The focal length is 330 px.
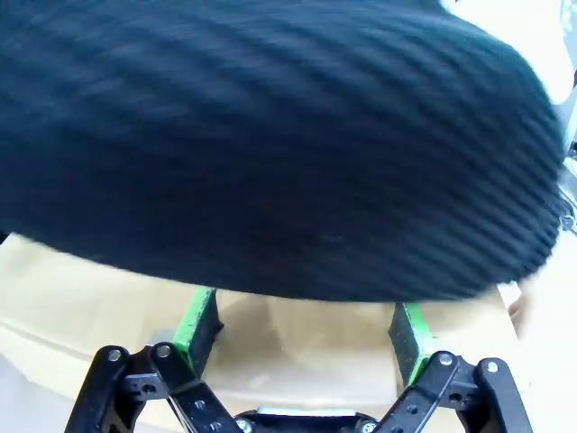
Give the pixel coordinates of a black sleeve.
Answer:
[271,143]

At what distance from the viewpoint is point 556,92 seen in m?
0.406

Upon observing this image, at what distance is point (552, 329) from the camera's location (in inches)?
10.05
